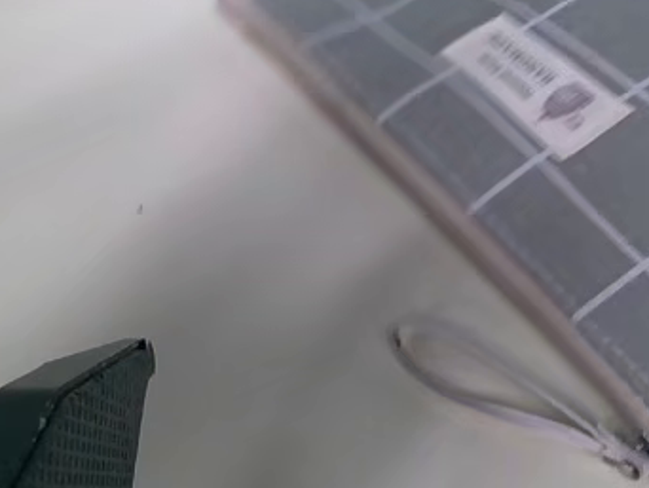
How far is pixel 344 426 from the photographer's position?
0.556ft

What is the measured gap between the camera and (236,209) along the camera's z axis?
0.701 feet

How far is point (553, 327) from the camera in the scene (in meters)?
0.177

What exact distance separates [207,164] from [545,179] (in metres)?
0.097

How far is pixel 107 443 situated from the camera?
3.27 inches

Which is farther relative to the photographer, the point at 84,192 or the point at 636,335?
the point at 84,192

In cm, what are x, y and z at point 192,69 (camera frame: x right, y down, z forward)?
(-4.3, -5.7, 25.1)

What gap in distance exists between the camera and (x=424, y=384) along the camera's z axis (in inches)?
6.88

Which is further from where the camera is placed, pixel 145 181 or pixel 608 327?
pixel 145 181

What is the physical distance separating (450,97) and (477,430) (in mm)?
100

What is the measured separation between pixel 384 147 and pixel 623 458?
10.7cm

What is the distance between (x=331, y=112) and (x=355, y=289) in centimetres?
6.4

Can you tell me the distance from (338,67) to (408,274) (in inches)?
3.11

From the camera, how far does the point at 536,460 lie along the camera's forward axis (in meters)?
0.160

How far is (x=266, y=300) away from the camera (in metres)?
0.193

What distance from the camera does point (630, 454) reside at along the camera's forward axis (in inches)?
6.18

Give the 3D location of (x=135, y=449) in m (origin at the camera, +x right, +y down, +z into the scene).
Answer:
(-0.025, 0.027, 0.096)

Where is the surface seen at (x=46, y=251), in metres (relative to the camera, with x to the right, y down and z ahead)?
(-0.077, 0.002, 0.210)

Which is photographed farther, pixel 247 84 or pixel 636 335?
pixel 247 84

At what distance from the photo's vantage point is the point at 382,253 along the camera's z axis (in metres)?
0.199

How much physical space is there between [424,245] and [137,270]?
0.077 m
